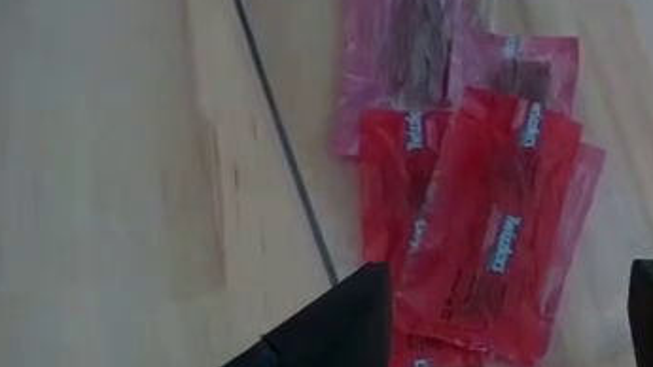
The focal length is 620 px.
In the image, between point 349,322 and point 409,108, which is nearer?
point 349,322

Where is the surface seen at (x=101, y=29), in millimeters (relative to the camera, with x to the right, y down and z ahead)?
(-95, -67, 288)

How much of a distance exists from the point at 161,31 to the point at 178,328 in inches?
5.12

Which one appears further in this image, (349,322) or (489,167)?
(489,167)

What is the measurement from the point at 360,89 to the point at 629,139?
14.0cm

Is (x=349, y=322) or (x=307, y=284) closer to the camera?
(x=349, y=322)

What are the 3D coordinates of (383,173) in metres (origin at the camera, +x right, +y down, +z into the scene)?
(0.025, -0.004, 0.261)

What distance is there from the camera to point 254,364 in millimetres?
72

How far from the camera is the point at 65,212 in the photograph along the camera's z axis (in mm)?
263

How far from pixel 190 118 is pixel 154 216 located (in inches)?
1.77

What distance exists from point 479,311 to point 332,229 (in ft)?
0.234

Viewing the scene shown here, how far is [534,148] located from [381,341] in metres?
0.189

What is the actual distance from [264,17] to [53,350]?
163 millimetres

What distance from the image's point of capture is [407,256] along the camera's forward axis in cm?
24.8

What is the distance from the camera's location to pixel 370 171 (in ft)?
0.866

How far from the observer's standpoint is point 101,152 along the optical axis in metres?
0.271

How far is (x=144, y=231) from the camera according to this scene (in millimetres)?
263

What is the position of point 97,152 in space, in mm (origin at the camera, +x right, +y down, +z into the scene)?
(-91, -13, 271)

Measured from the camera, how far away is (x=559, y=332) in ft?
0.863

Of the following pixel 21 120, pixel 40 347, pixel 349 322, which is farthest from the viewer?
pixel 21 120

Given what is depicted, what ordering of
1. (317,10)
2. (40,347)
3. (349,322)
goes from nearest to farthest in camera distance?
(349,322)
(40,347)
(317,10)

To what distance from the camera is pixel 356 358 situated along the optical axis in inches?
3.20

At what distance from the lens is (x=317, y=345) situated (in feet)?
0.247
